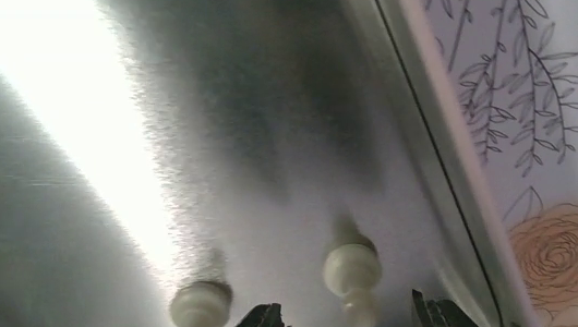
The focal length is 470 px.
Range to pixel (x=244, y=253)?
Maybe 130 millimeters.
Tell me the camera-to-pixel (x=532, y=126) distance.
It's 117 millimeters away.
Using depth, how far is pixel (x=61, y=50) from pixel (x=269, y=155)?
The distance is about 51 millimeters.
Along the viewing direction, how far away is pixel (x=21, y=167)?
It's roughly 121 millimeters from the lens.
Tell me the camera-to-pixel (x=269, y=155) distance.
I'd say 119 millimeters.
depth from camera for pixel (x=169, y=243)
It's 129 millimeters away.
